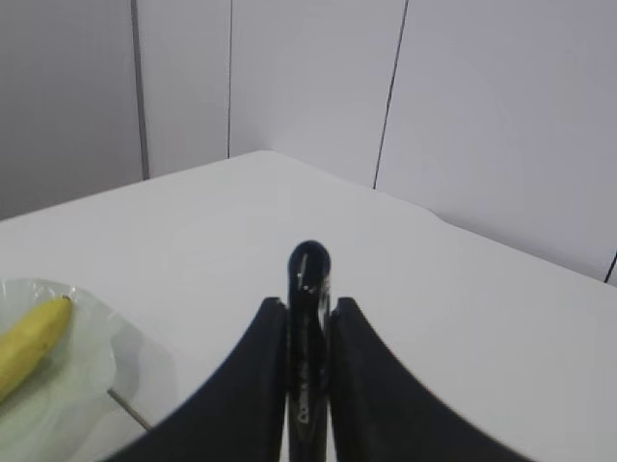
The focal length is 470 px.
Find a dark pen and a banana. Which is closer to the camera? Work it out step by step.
Dark pen: pixel (309, 262), depth ~ 10.4 cm
Banana: pixel (31, 339), depth ~ 43.1 cm
Compare the depths: 10.4 < 43.1
Answer: dark pen
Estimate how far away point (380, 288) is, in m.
0.632
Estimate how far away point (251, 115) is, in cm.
112.9
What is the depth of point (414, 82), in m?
0.821
